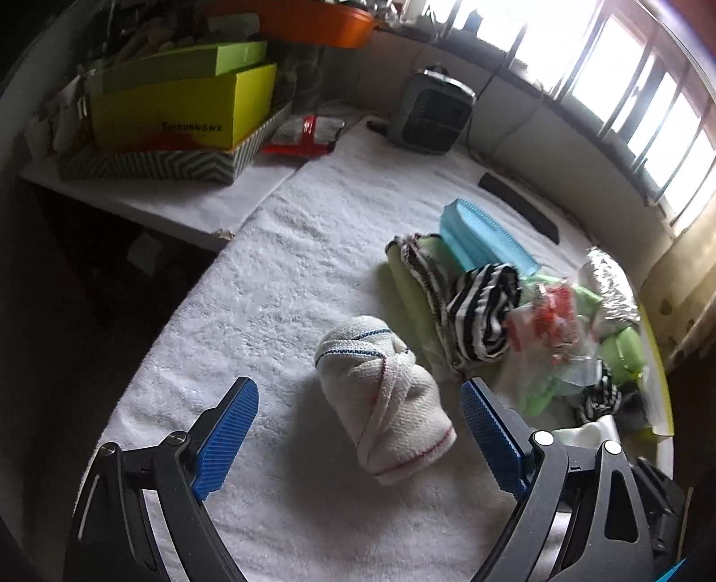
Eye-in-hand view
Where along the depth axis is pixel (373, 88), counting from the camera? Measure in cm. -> 44.5 centimetres
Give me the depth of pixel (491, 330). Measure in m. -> 0.134 metres
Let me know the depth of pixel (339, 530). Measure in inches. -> 4.1 inches
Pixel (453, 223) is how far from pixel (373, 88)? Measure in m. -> 0.477 metres
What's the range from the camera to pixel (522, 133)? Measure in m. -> 0.431 metres
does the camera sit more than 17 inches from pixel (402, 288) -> no
